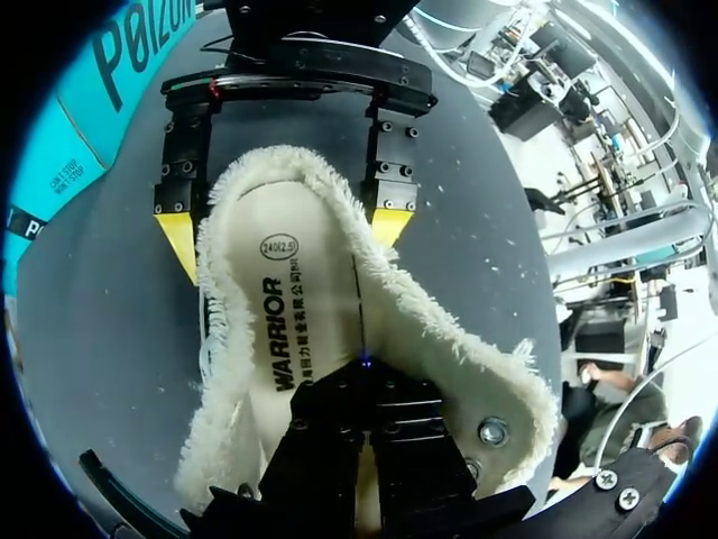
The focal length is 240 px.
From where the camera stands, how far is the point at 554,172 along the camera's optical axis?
1.92 m

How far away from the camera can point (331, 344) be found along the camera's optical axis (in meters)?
0.10

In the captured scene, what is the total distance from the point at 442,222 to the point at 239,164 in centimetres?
13.6

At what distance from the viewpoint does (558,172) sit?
197.9 cm

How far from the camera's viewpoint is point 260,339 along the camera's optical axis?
0.09 m

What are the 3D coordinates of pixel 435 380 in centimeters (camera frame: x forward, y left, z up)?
(7.7, -2.5, -3.7)

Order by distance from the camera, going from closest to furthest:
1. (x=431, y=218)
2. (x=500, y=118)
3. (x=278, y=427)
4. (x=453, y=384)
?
1. (x=453, y=384)
2. (x=278, y=427)
3. (x=431, y=218)
4. (x=500, y=118)

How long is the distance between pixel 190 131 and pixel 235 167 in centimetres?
3.1

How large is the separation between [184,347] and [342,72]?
154 mm

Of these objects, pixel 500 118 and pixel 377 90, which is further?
pixel 500 118

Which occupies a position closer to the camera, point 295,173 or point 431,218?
point 295,173

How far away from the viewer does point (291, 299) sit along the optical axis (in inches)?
3.83

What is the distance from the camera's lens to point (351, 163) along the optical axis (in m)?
0.15

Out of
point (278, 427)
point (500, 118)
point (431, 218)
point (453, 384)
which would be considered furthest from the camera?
point (500, 118)

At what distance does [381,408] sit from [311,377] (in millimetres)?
39

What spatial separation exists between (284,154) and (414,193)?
62 mm

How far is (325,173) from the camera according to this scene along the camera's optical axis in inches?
3.77

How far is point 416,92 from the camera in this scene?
84mm

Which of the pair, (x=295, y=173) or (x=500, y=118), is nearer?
(x=295, y=173)

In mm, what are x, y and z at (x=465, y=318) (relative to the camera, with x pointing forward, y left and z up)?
(156, -70, -29)

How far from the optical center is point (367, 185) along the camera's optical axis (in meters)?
0.11

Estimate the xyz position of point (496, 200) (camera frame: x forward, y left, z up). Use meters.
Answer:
(0.193, -0.124, 0.072)

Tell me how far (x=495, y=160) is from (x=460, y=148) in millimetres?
55
